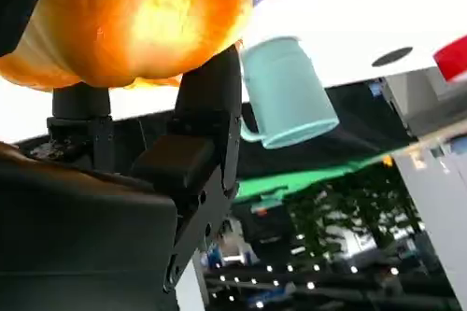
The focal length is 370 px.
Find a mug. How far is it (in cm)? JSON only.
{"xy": [293, 112], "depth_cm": 34.0}
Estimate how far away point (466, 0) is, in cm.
39.9
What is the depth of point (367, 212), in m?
3.60
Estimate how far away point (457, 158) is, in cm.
202.5
